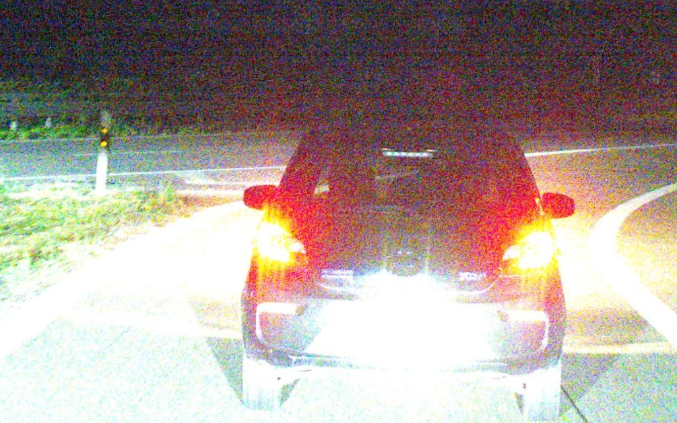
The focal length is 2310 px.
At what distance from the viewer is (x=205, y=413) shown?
11.6 m

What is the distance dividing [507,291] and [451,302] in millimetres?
259

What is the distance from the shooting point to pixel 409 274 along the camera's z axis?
1033cm

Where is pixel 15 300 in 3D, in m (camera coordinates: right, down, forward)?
(-2.33, 0.64, 16.72)

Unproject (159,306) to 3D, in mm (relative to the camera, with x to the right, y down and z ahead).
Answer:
(-1300, 689, 16857)

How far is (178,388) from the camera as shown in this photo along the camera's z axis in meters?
12.6

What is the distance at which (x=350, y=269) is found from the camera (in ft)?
34.1

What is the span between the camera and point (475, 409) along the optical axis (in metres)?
10.4

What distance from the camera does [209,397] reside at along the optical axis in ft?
40.5

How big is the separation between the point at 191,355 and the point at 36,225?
10.1m

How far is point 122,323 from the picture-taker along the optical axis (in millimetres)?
15876

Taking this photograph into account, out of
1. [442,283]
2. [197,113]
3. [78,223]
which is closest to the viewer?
[442,283]

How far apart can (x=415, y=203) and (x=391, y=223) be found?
33 cm

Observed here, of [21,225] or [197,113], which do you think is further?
[197,113]

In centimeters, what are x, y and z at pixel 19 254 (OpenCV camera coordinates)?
(-272, 36, 1974)

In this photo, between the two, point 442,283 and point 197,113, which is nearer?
point 442,283

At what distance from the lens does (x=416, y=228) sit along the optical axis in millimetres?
10413

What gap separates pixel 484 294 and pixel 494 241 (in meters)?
0.24

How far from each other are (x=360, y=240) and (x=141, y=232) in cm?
1308

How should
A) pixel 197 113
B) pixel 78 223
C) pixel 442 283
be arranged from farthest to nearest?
pixel 197 113 > pixel 78 223 > pixel 442 283

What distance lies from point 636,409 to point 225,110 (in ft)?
145

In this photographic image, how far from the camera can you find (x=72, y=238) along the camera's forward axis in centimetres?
2142

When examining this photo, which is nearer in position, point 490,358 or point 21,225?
point 490,358
